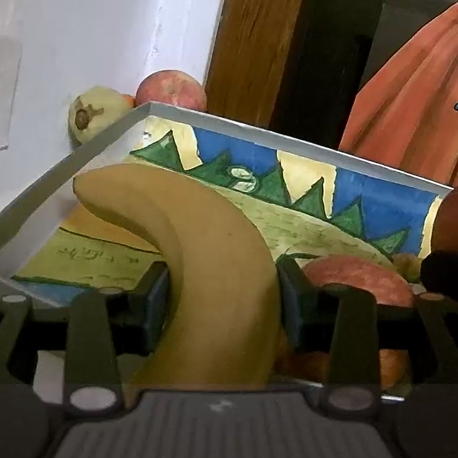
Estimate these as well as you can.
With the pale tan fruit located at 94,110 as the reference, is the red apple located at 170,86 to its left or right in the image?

Right

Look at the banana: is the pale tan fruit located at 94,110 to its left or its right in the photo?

Left

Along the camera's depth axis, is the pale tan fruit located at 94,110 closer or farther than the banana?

Farther

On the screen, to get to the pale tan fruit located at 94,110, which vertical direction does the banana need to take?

Up

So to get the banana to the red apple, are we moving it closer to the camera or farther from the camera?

Farther

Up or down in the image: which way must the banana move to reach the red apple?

Up

